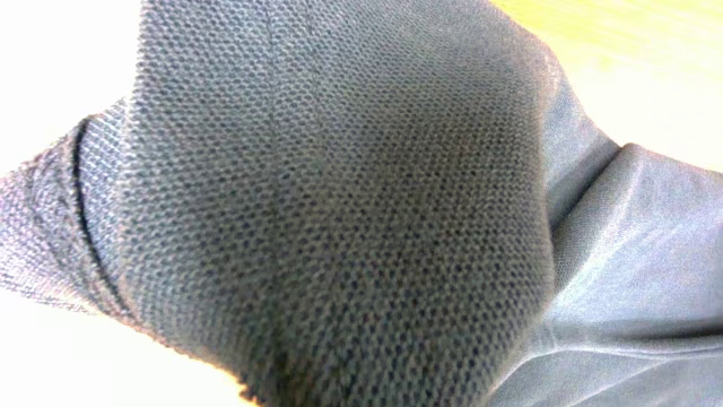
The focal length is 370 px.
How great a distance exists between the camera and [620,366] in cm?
23.6

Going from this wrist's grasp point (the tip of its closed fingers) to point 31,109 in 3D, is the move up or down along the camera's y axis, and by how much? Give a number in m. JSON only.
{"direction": "up", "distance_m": 0.070}

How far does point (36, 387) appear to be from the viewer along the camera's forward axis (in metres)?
0.159

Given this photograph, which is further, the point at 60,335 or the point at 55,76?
the point at 60,335

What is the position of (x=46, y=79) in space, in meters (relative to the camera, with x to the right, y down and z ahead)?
(-0.118, -0.047, 0.136)

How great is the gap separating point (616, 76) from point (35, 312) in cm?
30.3

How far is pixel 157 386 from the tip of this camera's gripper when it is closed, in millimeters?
134

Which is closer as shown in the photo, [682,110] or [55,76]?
[55,76]

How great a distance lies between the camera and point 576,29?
18.6 cm

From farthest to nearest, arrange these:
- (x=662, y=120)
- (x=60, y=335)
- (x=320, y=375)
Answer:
1. (x=662, y=120)
2. (x=60, y=335)
3. (x=320, y=375)

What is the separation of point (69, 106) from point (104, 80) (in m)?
0.016

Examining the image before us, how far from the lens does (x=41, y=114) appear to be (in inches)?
5.43

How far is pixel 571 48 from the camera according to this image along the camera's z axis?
0.187 meters

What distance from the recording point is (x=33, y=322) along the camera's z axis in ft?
0.503

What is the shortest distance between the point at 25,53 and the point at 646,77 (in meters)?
0.292

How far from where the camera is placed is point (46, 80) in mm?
136

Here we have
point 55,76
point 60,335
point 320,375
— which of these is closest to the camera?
point 320,375

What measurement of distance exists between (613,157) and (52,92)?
0.276 m

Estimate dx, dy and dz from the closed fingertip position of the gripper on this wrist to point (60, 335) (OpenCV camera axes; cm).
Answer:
(-13.0, 2.3, 6.2)

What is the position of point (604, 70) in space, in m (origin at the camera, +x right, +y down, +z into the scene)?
(0.131, -0.072, 0.195)

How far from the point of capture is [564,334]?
0.214 m

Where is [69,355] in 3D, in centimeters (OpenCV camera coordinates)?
(-12.9, 6.6, 16.0)

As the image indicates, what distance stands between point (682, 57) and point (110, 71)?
0.289 meters

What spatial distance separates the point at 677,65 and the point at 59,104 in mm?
306

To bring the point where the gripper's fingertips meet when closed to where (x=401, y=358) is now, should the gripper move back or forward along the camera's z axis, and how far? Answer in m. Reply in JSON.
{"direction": "back", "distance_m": 0.039}

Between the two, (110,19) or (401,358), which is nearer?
(401,358)

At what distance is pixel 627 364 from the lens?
0.237 meters
